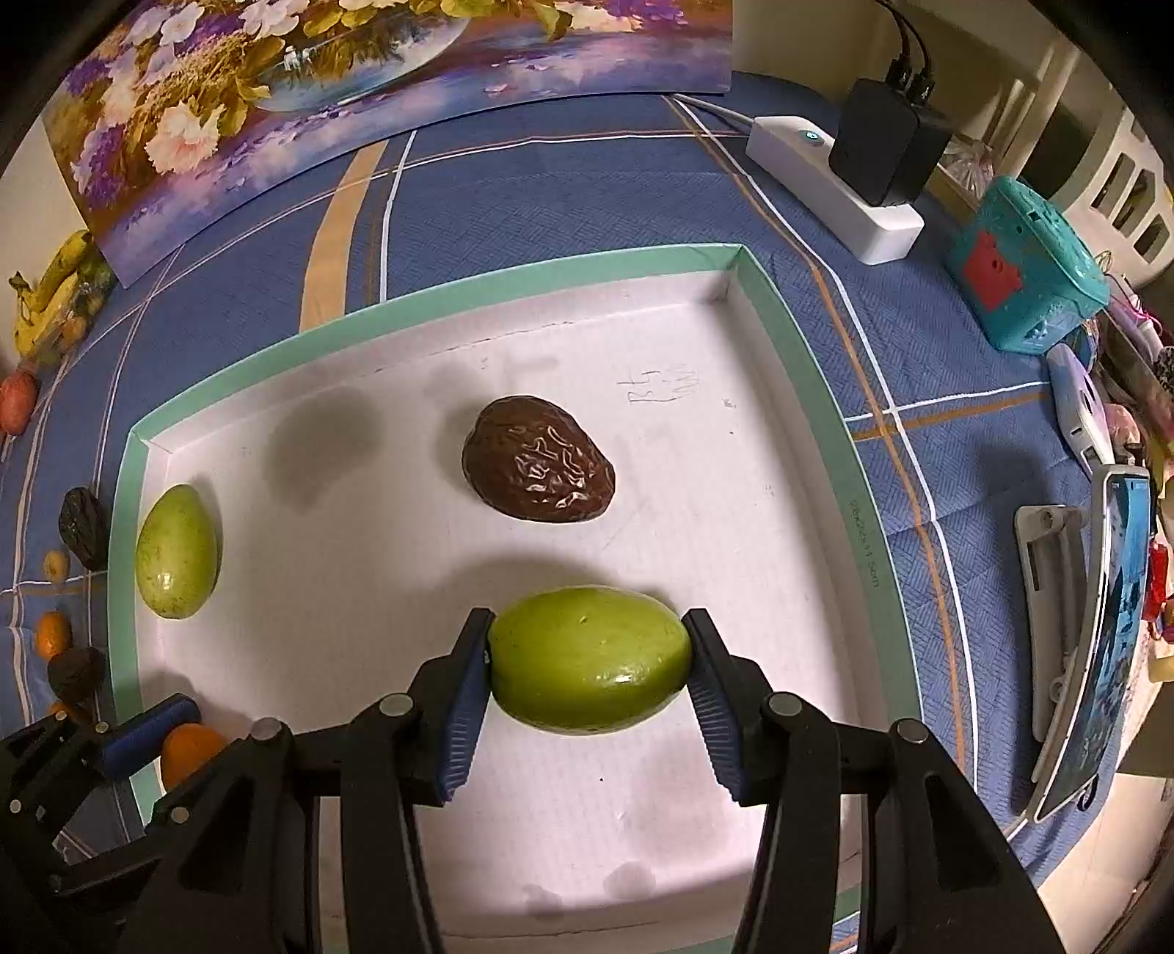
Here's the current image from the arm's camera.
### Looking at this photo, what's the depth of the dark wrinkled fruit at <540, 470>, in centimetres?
Roughly 12.2 cm.

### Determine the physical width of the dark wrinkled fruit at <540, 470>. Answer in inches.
Roughly 1.8 in.

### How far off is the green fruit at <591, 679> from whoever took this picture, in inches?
Roughly 3.6 in.

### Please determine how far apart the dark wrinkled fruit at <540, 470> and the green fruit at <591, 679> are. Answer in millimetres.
Roughly 57 mm.

